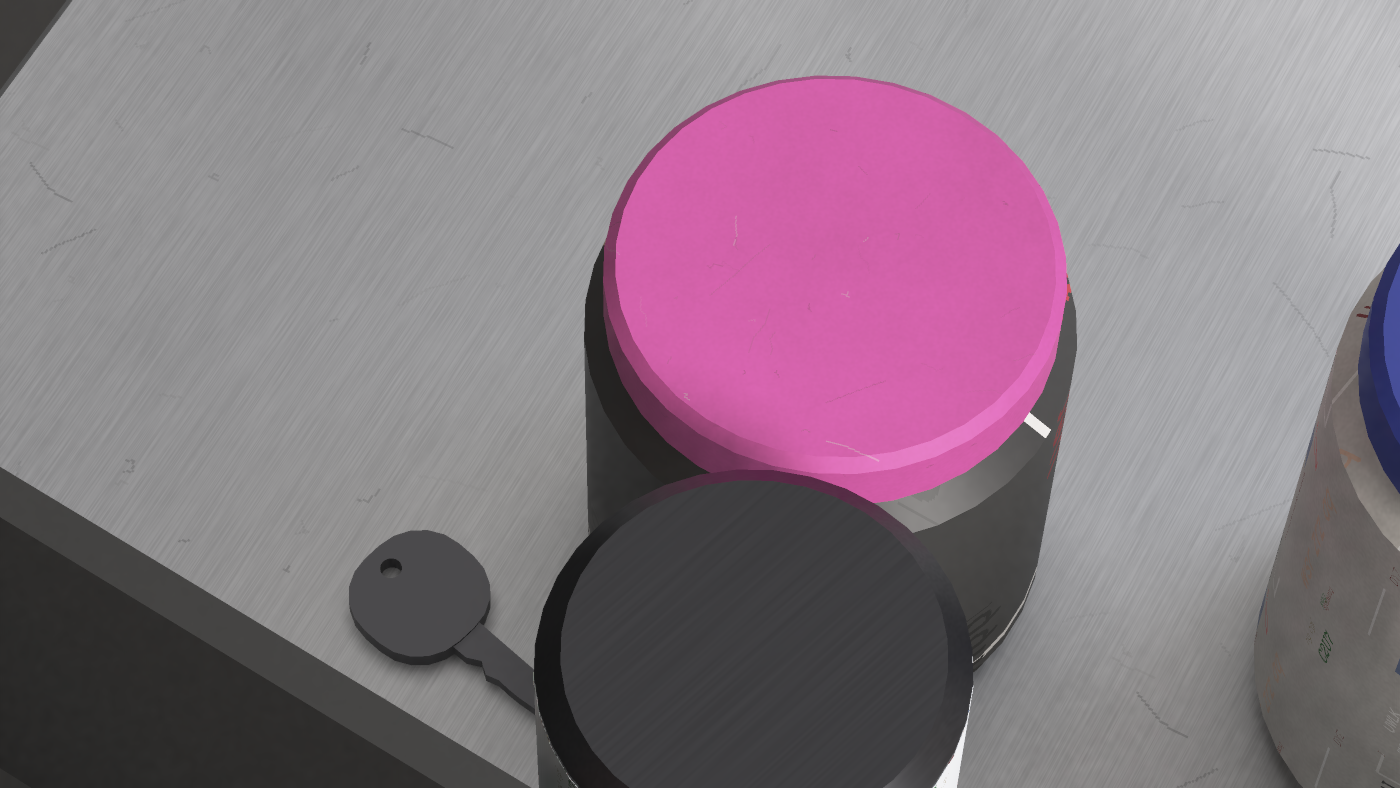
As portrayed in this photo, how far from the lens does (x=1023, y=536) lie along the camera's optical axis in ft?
2.358

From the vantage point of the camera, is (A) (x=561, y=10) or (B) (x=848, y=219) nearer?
(B) (x=848, y=219)

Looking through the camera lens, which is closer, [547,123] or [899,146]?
[899,146]

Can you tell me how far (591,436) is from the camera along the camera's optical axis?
2.347 feet

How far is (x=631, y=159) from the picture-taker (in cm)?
80.9

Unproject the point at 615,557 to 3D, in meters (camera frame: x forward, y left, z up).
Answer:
(0.630, 0.013, -0.025)

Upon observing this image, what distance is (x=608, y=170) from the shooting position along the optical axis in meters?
0.808

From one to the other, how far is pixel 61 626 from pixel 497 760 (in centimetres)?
11.3

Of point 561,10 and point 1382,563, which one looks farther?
point 561,10

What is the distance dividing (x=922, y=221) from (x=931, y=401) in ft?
0.111

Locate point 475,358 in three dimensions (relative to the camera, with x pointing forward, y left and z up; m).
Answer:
(0.787, 0.042, 0.007)

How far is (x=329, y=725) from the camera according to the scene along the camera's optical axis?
2.040 ft

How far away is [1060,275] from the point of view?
0.685m

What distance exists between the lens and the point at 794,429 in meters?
0.669

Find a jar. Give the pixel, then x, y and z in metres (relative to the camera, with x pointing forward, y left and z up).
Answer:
(841, 322), at (0.679, -0.023, 0.012)

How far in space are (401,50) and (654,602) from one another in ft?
0.735

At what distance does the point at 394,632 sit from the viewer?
29.73 inches

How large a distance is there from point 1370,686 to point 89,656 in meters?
0.210
